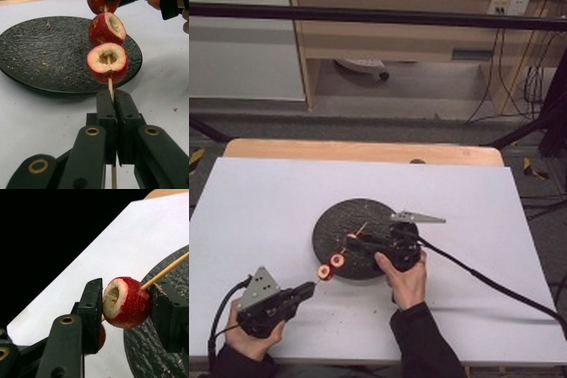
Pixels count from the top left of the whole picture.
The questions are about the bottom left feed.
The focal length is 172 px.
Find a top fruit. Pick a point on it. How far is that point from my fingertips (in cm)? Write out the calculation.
Where the fingertips would meet: at (128, 293), depth ≈ 11.2 cm
Top fruit: at (125, 305), depth ≈ 8.9 cm
Ahead = object depth - fingertip depth = 8.9 - 11.2 = -2.3 cm
Right of the fingertips ≈ -0.3 cm
Down from the fingertips ≈ 0.5 cm
Straight-line distance = sqrt(ahead^2 + right^2 + down^2) = sqrt((-2.3)^2 + (-0.3)^2 + 0.5^2) = 2.4 cm
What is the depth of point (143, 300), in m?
0.09
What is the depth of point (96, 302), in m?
0.08
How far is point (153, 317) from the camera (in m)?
0.09
